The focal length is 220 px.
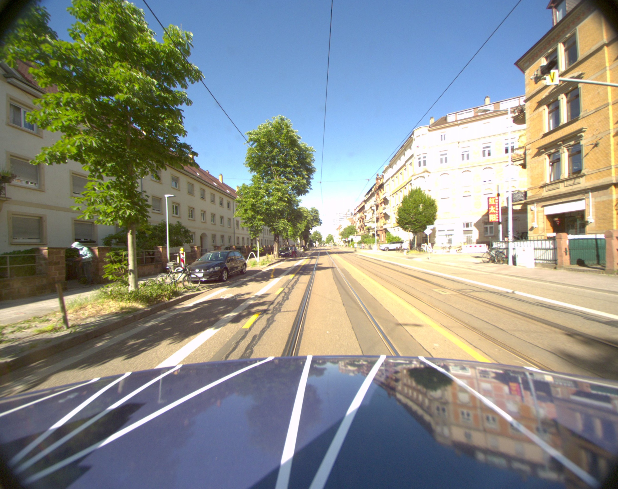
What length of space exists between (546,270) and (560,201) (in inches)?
342

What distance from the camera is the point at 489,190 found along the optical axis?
32.0 metres

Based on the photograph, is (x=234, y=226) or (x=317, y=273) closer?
(x=317, y=273)

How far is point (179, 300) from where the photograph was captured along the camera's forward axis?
703cm

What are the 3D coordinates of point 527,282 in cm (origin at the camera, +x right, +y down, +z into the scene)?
(851, 138, 852)

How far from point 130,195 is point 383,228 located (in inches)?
2119

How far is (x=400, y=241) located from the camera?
41099 millimetres

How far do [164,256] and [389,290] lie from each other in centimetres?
1274

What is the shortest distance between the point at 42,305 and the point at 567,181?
27.0 metres

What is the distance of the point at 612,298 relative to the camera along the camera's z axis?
237 inches

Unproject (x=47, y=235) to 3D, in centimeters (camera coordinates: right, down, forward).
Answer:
(-1482, -65, 1223)

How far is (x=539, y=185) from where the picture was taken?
53.3 feet

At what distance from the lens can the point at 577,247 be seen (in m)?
9.54

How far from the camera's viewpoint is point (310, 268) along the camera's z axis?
15809 mm

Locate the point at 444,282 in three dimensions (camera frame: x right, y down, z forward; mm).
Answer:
(5518, 1450, 8944)

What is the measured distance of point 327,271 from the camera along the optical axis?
13334 mm

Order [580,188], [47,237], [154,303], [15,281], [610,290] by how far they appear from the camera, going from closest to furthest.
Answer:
[154,303], [610,290], [15,281], [47,237], [580,188]

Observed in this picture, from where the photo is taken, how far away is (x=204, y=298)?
7.58 meters

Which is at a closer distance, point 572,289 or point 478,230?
point 572,289

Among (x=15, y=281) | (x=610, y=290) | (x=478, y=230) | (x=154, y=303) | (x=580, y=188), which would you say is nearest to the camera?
(x=154, y=303)

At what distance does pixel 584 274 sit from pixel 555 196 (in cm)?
988

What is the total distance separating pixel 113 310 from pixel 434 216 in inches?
1304
